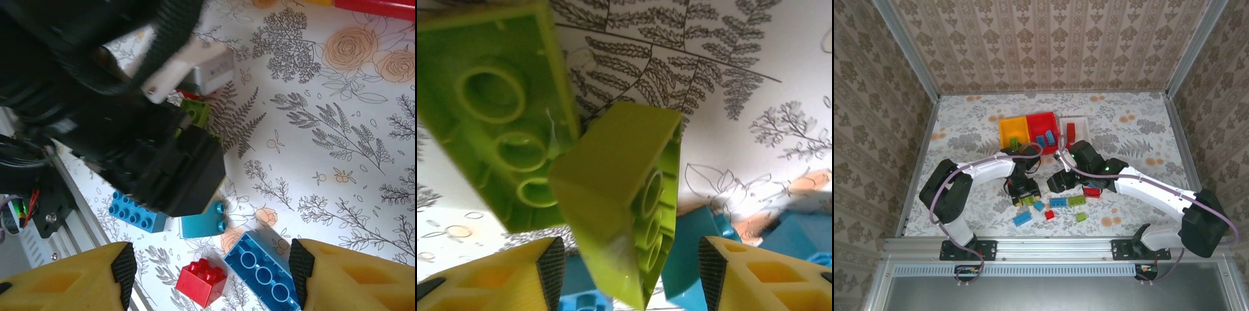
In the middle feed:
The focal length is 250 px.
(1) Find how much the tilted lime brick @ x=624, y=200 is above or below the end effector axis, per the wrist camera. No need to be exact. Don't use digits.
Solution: Five centimetres up
